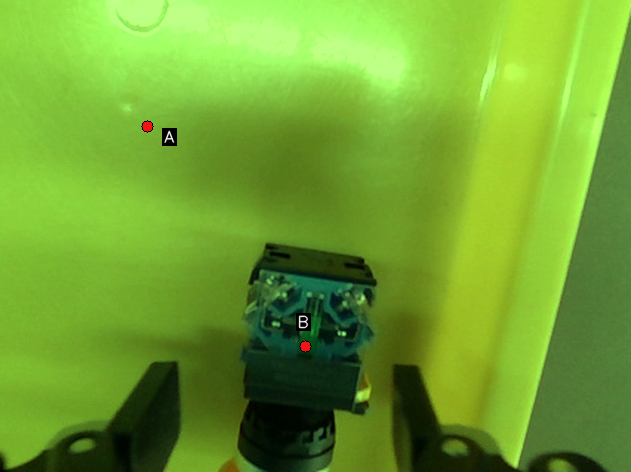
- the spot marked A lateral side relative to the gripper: left
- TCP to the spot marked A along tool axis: 0.7 inches
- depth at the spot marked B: 6.3 inches
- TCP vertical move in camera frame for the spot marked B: up
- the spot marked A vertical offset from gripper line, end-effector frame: up 3.0 inches
